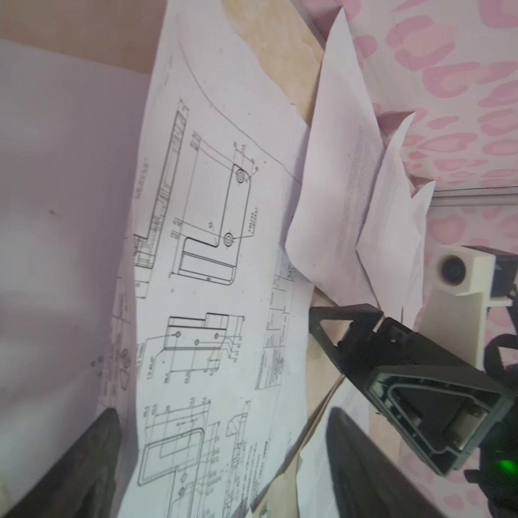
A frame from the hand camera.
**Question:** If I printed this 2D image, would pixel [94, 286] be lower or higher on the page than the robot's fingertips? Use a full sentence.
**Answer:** Pixel [94, 286] is higher in the 2D image.

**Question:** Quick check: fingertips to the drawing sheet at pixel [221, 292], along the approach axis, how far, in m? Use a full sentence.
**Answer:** Projected onto the approach axis, the distance from the fingertips to the drawing sheet at pixel [221, 292] comes to 0.079 metres.

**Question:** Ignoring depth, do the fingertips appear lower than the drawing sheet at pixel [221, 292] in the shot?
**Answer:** Yes.

